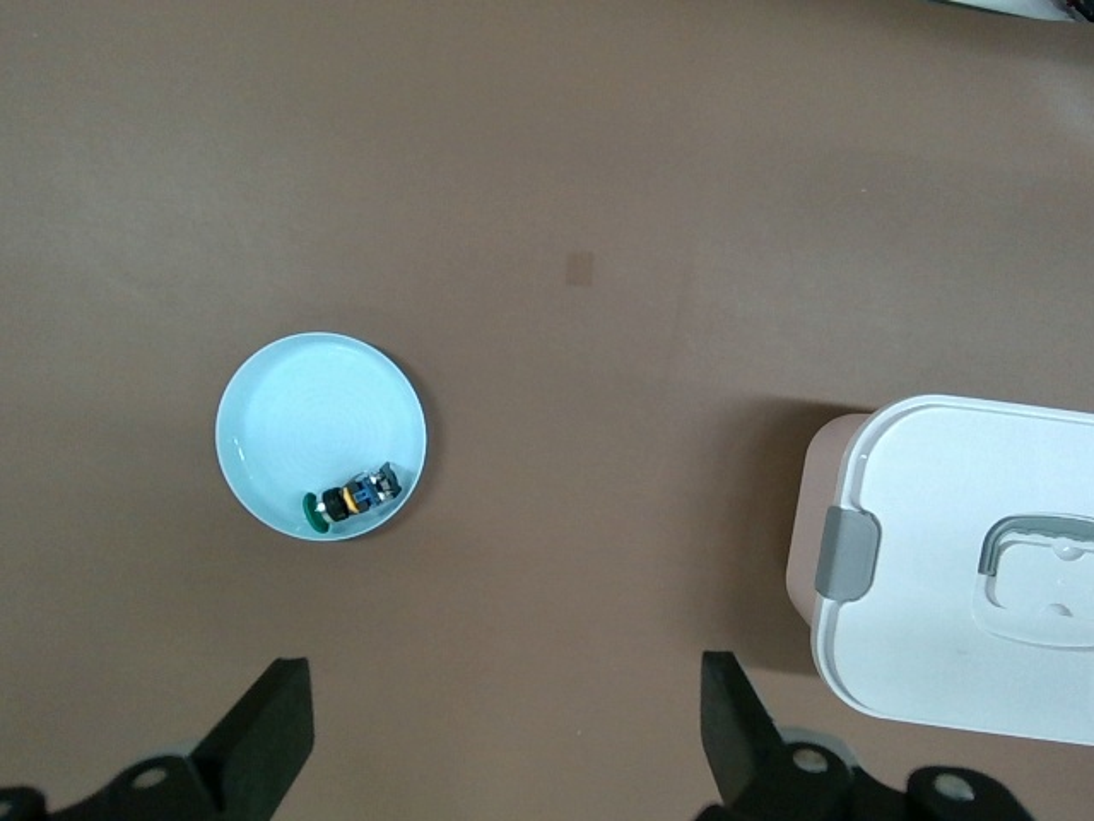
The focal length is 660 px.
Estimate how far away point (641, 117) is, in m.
0.58
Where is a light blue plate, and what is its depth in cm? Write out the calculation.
Position in the image: (317, 409)
Edge pixels: (216, 437), (426, 437)
Span in pixels = 426 - 216 = 210 px
True span ≈ 18.6 cm
Depth = focal length × true span / span in pixels = 660 × 18.6 / 210 = 58.5 cm
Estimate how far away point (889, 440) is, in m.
0.45
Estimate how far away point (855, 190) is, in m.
0.59
